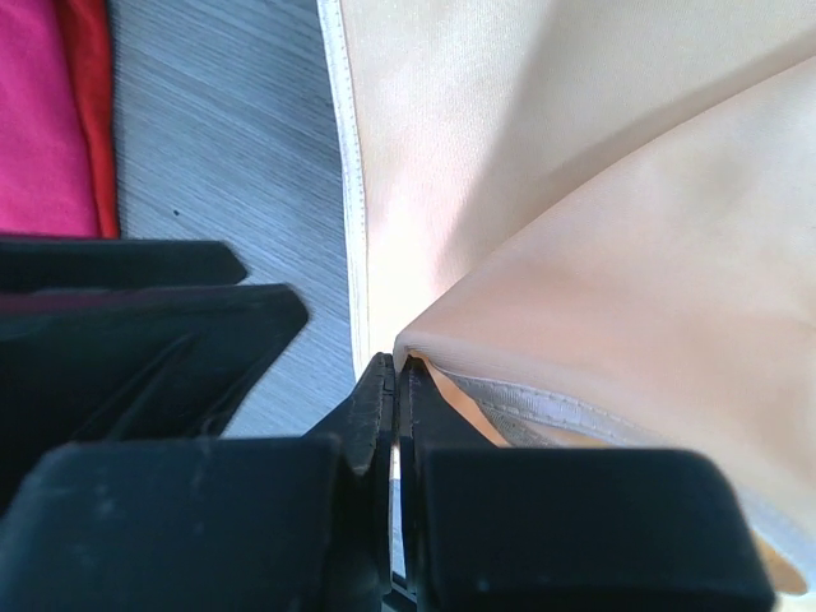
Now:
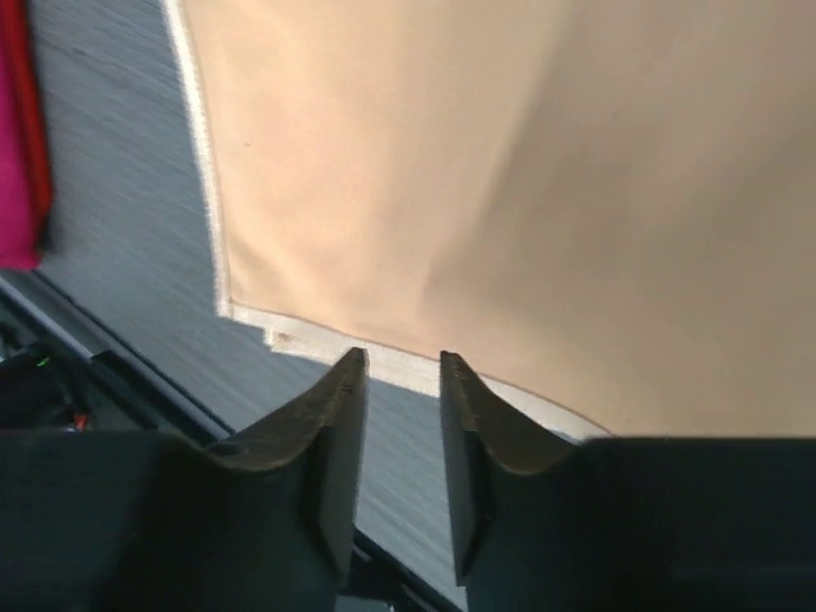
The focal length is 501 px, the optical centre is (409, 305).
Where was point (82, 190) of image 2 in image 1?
hidden
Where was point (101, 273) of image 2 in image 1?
hidden
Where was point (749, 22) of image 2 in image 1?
out of view
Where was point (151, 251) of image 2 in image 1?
hidden
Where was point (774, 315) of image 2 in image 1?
out of view
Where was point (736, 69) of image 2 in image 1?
out of view
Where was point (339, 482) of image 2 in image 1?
on the gripper
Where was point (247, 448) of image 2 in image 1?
on the gripper
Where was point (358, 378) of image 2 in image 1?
on the gripper
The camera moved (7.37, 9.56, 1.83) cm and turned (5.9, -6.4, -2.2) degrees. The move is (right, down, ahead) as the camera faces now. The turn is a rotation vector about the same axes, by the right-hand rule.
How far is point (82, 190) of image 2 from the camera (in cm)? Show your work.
Match in image 1: hidden, so can't triangulate
Depth by eye ≈ 27.6 cm
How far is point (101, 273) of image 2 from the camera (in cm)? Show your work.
Match in image 1: hidden, so can't triangulate
Depth by eye ≈ 30.0 cm
